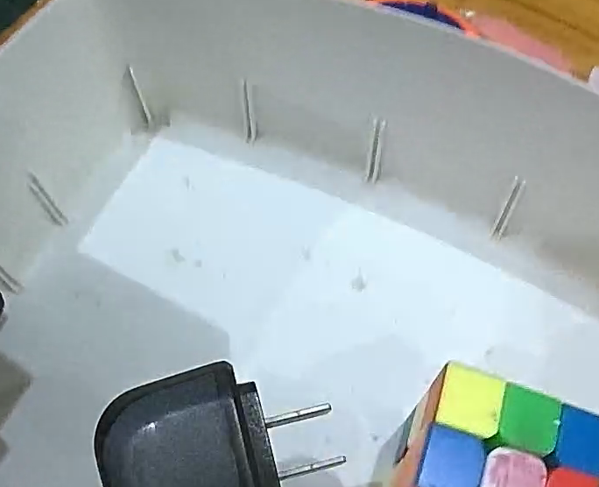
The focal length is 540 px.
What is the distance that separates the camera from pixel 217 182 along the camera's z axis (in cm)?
24.1

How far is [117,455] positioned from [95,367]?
3.98 inches

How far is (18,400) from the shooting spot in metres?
0.186

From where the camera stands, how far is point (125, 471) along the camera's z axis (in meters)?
0.101

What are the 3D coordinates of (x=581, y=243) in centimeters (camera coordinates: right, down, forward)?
(11.7, -0.7, 20.3)

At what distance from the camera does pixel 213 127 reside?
256 millimetres

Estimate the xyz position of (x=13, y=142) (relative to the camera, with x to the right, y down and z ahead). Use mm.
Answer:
(-110, -46, 193)

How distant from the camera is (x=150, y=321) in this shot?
0.671 ft

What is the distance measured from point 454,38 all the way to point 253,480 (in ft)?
0.489

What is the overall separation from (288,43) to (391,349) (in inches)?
4.82

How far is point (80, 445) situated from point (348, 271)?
0.124 m

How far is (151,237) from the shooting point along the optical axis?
22.5 centimetres

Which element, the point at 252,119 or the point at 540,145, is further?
the point at 252,119

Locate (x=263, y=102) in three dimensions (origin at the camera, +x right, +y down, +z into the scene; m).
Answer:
(-0.014, -0.063, 0.233)

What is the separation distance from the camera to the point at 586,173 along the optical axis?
0.180 meters

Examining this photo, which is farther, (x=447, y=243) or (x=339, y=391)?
(x=447, y=243)

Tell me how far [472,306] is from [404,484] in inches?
3.51

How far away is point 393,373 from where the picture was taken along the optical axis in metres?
0.193

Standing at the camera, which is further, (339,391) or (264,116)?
(264,116)

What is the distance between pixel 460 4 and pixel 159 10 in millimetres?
215

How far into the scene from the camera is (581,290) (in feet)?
0.694

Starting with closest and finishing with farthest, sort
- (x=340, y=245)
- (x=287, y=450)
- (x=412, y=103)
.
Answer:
(x=287, y=450), (x=412, y=103), (x=340, y=245)

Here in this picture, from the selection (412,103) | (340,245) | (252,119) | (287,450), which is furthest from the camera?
(252,119)
